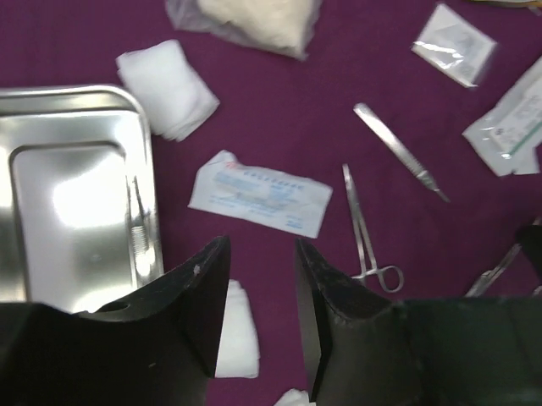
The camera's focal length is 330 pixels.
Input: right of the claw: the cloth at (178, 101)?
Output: No
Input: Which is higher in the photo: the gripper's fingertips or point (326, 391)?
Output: The gripper's fingertips
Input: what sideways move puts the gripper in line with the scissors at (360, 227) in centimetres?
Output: 8 cm right
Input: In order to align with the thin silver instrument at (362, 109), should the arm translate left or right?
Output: Right
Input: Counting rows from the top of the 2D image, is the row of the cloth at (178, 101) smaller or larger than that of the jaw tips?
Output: Smaller
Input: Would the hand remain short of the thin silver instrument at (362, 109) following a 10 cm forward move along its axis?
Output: Yes
